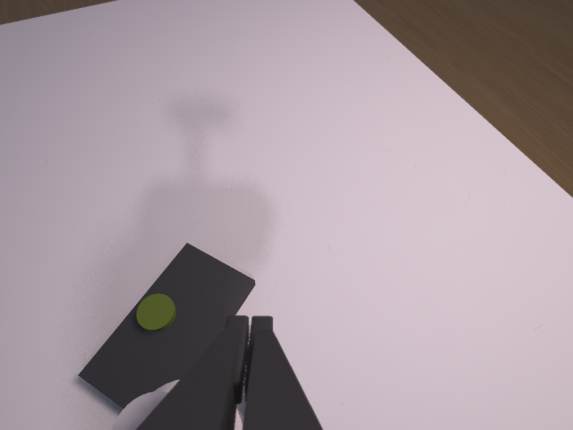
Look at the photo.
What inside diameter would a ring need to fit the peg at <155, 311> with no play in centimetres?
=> 3.1 cm.
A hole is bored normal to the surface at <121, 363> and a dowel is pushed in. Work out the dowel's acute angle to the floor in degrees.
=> 90 degrees.
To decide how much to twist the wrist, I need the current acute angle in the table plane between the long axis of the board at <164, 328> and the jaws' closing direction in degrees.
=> 61 degrees.
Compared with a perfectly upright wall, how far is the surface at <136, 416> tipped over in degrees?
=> 90 degrees.
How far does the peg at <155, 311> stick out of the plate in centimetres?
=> 0.7 cm.
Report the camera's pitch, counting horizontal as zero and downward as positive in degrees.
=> 57 degrees.
